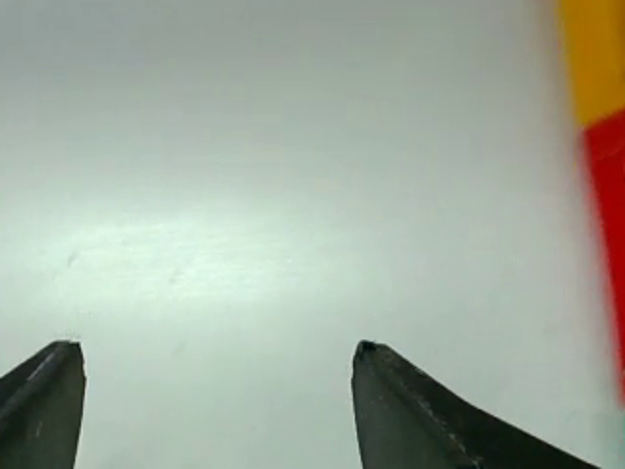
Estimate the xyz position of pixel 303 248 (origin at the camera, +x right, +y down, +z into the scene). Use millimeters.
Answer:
(-5, 7, 395)

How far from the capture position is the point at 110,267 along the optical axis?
41.6 cm

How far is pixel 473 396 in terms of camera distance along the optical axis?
0.36 meters

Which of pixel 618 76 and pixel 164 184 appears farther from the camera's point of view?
pixel 164 184

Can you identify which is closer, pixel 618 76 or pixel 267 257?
pixel 618 76

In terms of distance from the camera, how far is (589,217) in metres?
0.37

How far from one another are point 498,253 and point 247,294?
12.5 cm

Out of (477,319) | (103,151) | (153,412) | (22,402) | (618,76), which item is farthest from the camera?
(103,151)

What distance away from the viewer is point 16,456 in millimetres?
100

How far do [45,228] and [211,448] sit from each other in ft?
0.53

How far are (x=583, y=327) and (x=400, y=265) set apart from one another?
8.7cm

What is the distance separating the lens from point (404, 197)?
1.276ft

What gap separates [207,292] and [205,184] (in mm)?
59

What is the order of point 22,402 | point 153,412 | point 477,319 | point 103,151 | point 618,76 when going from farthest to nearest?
point 103,151 → point 153,412 → point 477,319 → point 618,76 → point 22,402

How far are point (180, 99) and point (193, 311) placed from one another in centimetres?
12.1

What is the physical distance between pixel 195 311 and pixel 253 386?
0.05 metres

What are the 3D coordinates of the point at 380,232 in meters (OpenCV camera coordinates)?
(0.033, -0.001, 0.388)

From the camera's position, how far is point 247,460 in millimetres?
381

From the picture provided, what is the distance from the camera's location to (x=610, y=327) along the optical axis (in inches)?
14.11

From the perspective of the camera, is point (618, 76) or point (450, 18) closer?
point (618, 76)

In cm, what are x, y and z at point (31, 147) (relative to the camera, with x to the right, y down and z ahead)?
(-16.9, -5.2, 44.2)

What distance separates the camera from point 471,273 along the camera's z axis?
376mm

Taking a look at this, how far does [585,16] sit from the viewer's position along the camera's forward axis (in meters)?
0.35
